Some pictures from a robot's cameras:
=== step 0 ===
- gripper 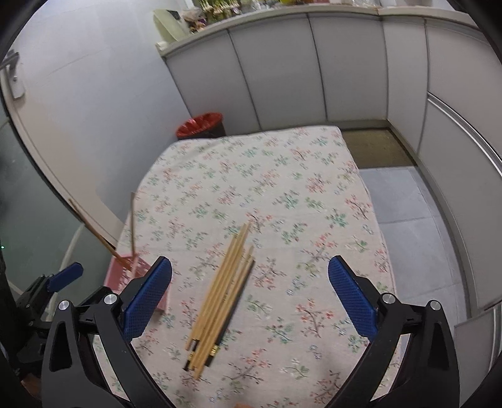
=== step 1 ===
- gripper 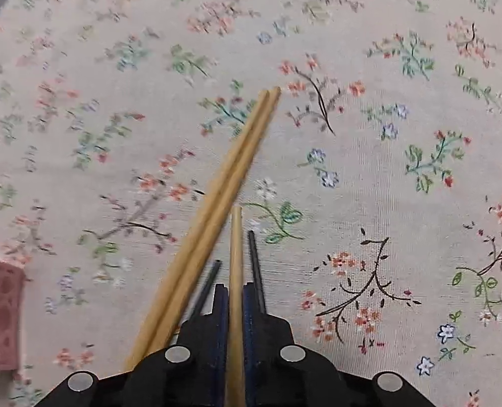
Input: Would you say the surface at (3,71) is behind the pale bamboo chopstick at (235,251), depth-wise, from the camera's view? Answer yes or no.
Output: yes
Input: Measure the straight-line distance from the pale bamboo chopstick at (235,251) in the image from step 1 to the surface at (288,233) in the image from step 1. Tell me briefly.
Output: Close to 2.6 centimetres.
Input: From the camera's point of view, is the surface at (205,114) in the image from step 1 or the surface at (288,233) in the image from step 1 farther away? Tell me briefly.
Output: The surface at (205,114) in the image from step 1 is the more distant one.
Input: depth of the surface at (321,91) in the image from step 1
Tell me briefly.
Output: Approximately 16.8 centimetres.
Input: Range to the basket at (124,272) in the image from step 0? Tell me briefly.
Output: Its depth is about 29.0 centimetres.
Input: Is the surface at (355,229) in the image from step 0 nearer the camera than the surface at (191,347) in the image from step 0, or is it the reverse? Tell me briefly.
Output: the surface at (191,347) in the image from step 0
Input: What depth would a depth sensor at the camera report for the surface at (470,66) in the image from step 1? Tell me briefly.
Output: It's roughly 16.4 centimetres from the lens.
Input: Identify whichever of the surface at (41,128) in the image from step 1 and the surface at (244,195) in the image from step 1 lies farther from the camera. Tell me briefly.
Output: That's the surface at (41,128) in the image from step 1.
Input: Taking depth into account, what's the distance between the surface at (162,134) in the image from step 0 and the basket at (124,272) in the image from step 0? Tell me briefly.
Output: About 74.5 centimetres.
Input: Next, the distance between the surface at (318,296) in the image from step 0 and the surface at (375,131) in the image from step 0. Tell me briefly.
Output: Estimated: 111.8 centimetres.
